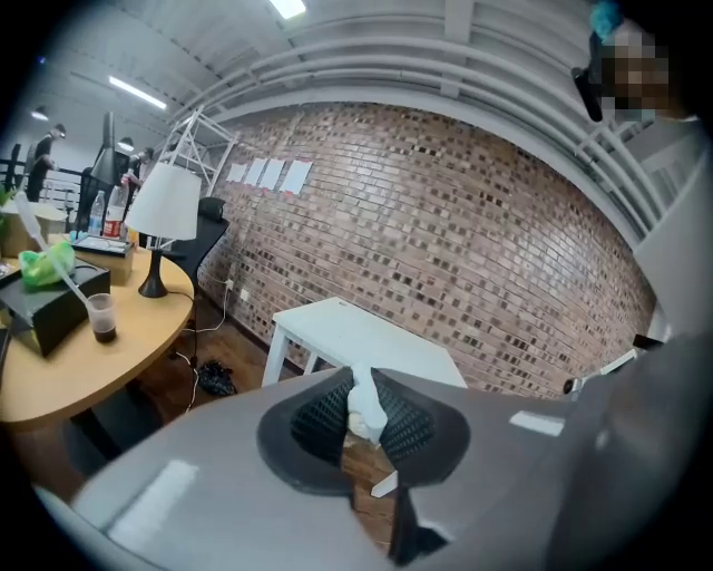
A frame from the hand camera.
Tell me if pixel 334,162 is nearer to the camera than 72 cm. no
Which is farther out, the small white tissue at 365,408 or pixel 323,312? pixel 323,312
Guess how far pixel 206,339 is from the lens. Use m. around 1.08 m
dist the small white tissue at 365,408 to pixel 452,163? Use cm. around 138 cm
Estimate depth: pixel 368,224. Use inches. around 42 in
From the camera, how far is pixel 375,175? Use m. around 1.04 m
